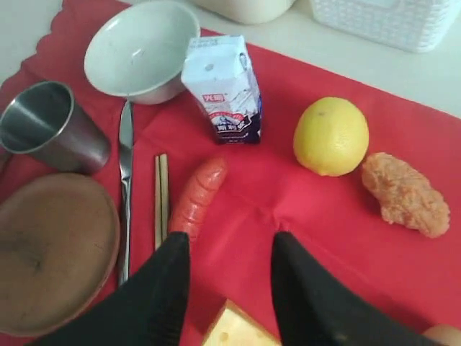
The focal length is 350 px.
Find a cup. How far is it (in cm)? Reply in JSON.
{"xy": [45, 126], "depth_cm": 36.5}
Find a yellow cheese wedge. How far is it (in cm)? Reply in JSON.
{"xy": [233, 328], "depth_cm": 23.6}
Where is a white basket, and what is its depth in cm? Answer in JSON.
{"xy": [413, 25], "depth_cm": 30.7}
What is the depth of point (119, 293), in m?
0.079
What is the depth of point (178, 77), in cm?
34.4
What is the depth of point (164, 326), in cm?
8.3
